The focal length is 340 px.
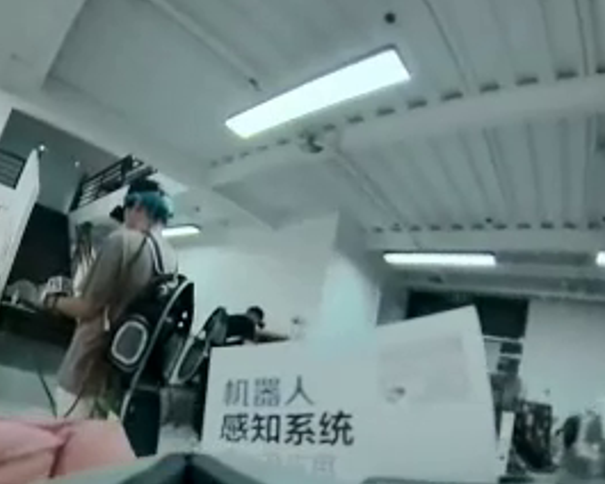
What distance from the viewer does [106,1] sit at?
1.718 meters

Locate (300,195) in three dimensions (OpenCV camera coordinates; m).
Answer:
(-0.018, -0.522, 3.992)

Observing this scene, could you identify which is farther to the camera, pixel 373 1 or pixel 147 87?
pixel 147 87

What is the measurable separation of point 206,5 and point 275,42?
47.1 centimetres

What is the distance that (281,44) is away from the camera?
6.880 feet

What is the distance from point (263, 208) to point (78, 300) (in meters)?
3.327

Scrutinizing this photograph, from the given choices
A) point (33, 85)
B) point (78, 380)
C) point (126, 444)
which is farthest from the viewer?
point (33, 85)

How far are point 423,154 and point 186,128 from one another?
2061mm

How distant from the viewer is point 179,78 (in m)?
2.433

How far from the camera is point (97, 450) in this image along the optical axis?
450 mm

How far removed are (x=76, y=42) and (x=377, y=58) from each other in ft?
6.735

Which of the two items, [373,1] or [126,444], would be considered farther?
[373,1]

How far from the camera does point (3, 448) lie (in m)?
0.325

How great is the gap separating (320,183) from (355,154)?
646 mm

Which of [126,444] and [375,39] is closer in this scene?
[126,444]

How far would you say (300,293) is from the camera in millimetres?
3881

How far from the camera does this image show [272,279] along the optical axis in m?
4.090

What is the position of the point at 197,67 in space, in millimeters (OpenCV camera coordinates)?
(-673, -1279, 2315)

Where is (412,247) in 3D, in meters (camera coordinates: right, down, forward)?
(1.302, 0.055, 4.324)

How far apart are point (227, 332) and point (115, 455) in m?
2.547

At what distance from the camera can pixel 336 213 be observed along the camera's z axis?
4.097 metres

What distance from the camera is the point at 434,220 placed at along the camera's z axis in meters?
4.068

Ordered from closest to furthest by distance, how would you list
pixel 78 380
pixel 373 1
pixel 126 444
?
pixel 126 444 → pixel 78 380 → pixel 373 1
